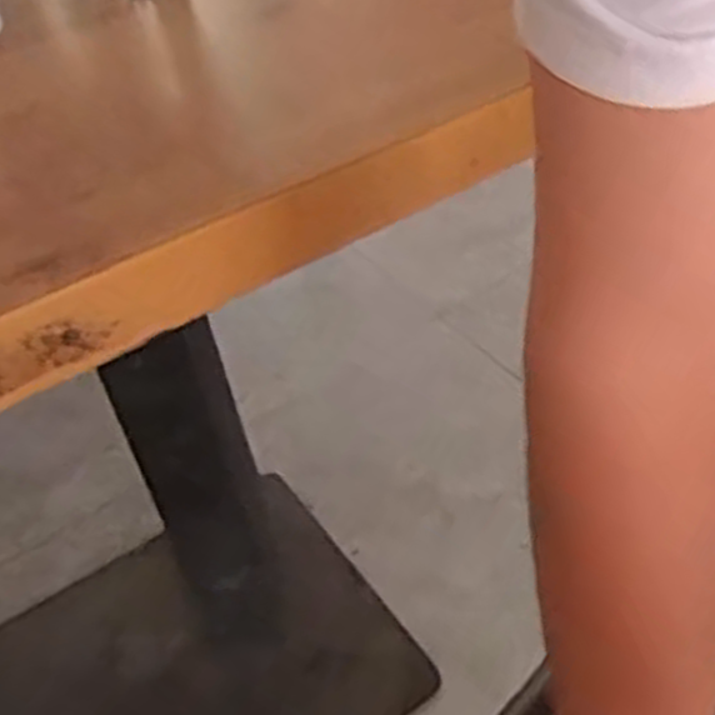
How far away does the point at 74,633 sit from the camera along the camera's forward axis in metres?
1.131

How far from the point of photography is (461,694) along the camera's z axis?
0.993 m

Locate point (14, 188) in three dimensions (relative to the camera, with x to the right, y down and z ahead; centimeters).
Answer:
(-16.7, -8.6, 50.3)

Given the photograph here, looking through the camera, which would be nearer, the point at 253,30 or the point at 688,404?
the point at 688,404

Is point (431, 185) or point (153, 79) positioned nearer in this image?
point (431, 185)

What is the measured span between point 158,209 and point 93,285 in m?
0.051

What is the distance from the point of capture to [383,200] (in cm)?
49.9

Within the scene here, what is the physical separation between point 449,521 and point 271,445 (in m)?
0.277

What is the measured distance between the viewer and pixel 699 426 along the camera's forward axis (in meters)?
0.325

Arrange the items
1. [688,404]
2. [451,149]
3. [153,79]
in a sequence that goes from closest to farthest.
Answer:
[688,404]
[451,149]
[153,79]

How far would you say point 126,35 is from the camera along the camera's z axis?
0.656m

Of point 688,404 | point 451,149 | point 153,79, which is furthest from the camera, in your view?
point 153,79

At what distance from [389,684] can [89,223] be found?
2.311 ft

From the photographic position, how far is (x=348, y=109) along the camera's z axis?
0.515 meters

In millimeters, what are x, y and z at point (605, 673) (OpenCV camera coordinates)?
(89, 111, 341)

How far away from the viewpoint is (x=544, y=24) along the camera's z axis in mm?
262

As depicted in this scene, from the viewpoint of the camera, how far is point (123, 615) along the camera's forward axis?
1145 mm

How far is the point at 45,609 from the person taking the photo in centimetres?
115.3

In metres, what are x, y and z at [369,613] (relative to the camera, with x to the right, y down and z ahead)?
(0.019, 0.281, 1.104)

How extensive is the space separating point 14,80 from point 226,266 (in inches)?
9.40

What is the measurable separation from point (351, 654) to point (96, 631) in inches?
11.24

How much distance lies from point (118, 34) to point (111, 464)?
73.9 centimetres
